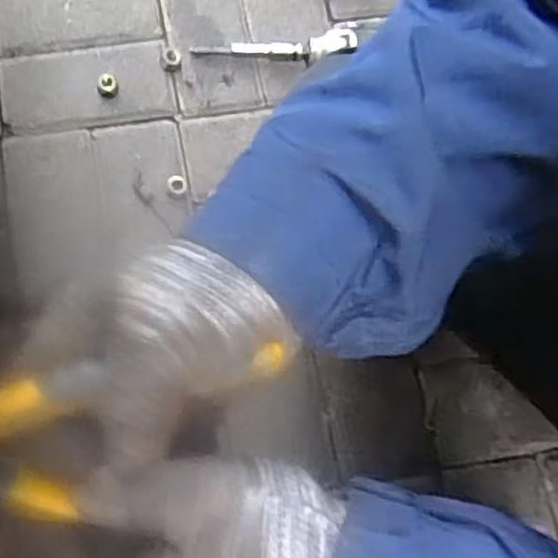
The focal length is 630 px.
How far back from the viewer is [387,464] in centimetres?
69.8

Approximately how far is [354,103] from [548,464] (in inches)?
23.04

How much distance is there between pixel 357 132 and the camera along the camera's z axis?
254mm

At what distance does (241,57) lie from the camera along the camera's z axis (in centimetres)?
71.6

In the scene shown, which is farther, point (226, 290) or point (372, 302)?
point (372, 302)

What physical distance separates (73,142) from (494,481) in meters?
0.56

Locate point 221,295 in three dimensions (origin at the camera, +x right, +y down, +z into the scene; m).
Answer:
(-0.022, 0.005, 0.224)

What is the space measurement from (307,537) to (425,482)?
493mm

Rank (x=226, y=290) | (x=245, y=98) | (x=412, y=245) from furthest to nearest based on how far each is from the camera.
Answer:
(x=245, y=98), (x=412, y=245), (x=226, y=290)

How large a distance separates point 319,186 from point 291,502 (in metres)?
0.12

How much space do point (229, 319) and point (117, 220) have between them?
1.517 ft

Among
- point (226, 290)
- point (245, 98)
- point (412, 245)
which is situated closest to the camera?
point (226, 290)

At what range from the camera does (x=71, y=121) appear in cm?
66.4

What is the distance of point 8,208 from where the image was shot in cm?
62.0

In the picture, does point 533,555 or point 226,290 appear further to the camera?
point 533,555

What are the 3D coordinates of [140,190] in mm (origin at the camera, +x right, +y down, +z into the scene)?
(-151, -96, 663)

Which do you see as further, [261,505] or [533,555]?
[533,555]

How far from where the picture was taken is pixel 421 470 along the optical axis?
70.7 centimetres

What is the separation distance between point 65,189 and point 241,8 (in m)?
0.32

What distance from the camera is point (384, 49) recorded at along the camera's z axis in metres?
0.27

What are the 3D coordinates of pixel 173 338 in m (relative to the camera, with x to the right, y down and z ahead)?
(-0.036, 0.019, 0.207)

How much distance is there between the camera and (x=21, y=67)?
2.166 ft

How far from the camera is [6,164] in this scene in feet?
2.08
